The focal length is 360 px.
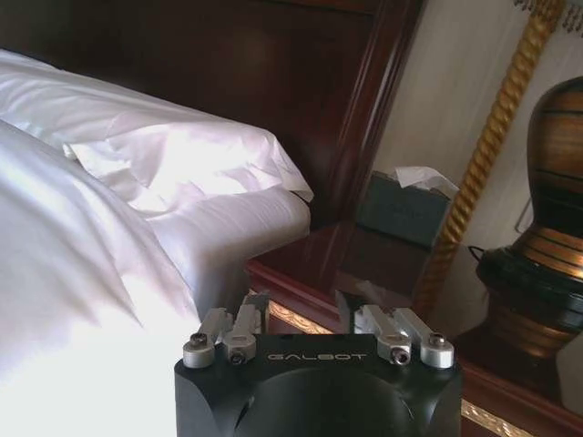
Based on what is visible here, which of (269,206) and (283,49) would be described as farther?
(283,49)

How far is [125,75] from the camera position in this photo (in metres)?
1.030

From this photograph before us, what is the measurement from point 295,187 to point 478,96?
1.302ft

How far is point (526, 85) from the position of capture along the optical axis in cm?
63.9

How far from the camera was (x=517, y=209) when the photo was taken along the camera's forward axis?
671 millimetres

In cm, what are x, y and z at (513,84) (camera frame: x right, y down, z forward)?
(41.2, -25.2, 64.6)

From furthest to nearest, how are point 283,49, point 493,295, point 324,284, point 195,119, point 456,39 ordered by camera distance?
point 283,49 → point 456,39 → point 195,119 → point 493,295 → point 324,284

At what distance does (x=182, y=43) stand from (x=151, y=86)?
0.503 ft

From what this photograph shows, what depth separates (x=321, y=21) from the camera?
0.754 metres

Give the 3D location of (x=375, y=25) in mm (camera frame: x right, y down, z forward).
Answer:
(174, -389, 698)

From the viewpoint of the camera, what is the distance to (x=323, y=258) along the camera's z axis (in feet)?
1.278

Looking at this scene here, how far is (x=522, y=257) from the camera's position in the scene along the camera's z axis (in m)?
0.476

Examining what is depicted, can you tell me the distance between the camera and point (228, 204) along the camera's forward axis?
531mm

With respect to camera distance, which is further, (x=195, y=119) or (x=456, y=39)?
(x=456, y=39)

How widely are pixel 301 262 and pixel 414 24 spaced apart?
0.583m

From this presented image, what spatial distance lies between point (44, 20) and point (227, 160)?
41.51 inches

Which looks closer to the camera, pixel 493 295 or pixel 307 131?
pixel 493 295

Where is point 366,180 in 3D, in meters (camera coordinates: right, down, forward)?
(0.174, -0.091, 0.788)

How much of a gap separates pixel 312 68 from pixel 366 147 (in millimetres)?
212

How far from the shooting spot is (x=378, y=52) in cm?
70.3

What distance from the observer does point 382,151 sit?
783 millimetres

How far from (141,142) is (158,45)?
64.7 cm

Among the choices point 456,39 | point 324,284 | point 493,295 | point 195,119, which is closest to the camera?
point 324,284
